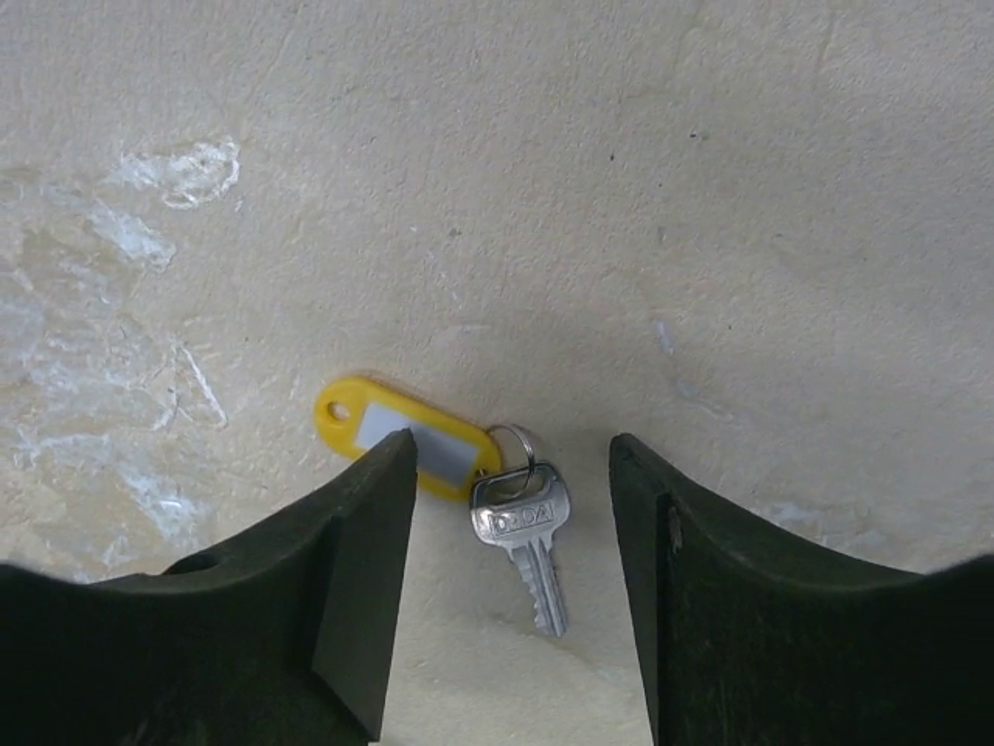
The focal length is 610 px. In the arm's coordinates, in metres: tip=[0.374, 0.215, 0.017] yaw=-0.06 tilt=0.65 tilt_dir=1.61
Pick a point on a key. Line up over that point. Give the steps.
Key: pixel (519, 524)
Spot straight below the gripper: (503, 440)
Error right in the picture ≈ 0.004 m
Error up in the picture ≈ -0.023 m
Picture right, in the arm's axes = (cos(yaw), sin(yaw)) = (cos(-0.06), sin(-0.06)) = (0.998, -0.060)
Picture up, in the arm's axes = (-sin(yaw), cos(yaw)) = (0.060, 0.998)
Move = error right × picture right + error up × picture up = 0.004 × (0.998, -0.060) + (-0.023) × (0.060, 0.998) = (0.003, -0.023) m
Goal = tip + move = (0.374, 0.215) + (0.003, -0.023) = (0.377, 0.192) m
Length of the move = √(0.003² + (-0.023)²) = 0.023 m
Lined up to begin with (within 0.02 m)? 0.023 ≥ 0.02, so no
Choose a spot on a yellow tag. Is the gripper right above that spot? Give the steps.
Yellow tag: pixel (357, 411)
Spot straight below the gripper: (503, 440)
Error right in the picture ≈ -0.037 m
Error up in the picture ≈ 0.008 m
Picture right, in the arm's axes = (cos(yaw), sin(yaw)) = (cos(-0.06), sin(-0.06)) = (0.998, -0.060)
Picture up, in the arm's axes = (-sin(yaw), cos(yaw)) = (0.060, 0.998)
Move = error right × picture right + error up × picture up = -0.037 × (0.998, -0.060) + 0.008 × (0.060, 0.998) = (-0.036, 0.010) m
Goal = tip + move = (0.374, 0.215) + (-0.036, 0.010) = (0.338, 0.225) m
Length of the move = √((-0.036)² + 0.010²) = 0.037 m
Lined up (within 0.02 m)? 0.037 ≥ 0.02, so no
